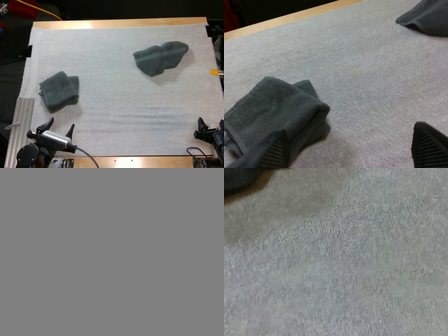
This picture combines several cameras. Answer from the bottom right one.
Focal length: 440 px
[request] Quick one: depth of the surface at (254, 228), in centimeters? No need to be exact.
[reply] It's 33 cm away.
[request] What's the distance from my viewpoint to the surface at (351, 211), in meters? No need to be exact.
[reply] The depth is 0.32 m.
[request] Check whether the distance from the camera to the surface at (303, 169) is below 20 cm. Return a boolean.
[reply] false
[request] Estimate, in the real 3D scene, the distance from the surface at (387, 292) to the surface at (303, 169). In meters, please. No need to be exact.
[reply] Looks like 0.13 m.
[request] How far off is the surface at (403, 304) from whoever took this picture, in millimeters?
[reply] The depth is 267 mm.
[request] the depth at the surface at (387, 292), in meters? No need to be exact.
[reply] 0.27 m.
